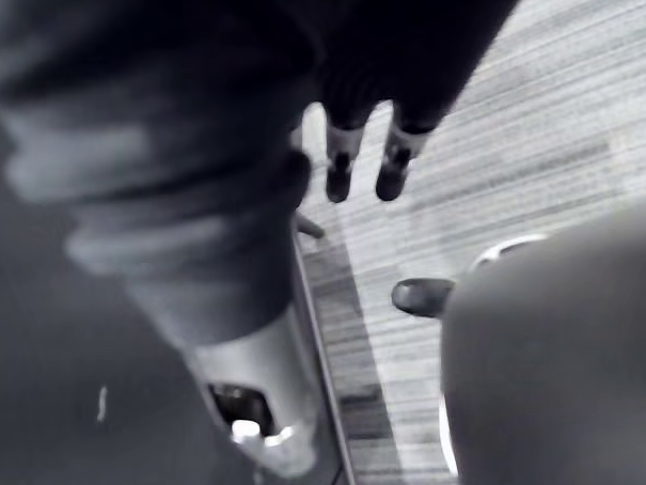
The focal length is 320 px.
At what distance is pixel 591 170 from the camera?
543 millimetres

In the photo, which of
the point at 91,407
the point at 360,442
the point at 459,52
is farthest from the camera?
the point at 360,442

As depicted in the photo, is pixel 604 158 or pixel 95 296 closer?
pixel 95 296

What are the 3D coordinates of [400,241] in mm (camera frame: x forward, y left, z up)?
(635, -151, 1)

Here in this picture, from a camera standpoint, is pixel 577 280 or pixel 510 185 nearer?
pixel 577 280

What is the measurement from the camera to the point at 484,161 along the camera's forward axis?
0.599 metres

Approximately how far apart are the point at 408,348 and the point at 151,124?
0.626 m

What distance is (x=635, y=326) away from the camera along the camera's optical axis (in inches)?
3.56

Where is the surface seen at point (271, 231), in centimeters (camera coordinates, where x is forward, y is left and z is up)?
(6.5, 1.0, 0.2)

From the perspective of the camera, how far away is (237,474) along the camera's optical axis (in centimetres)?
22.8

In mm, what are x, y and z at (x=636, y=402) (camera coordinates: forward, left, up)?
(85, -81, -42)

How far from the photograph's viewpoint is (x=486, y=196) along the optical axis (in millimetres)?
591

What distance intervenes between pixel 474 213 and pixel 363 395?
0.400m

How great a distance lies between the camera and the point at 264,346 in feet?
0.245

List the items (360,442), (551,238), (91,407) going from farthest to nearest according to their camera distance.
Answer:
(360,442) → (91,407) → (551,238)

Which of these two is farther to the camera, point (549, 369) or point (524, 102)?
point (524, 102)

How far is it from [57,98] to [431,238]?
62.1 centimetres

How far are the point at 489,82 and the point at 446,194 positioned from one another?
21.0cm

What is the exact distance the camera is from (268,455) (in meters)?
0.087

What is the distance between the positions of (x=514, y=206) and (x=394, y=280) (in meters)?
0.237

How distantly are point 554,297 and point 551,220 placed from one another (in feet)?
1.780

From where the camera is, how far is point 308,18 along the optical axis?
0.178 feet

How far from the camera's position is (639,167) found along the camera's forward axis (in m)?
0.521
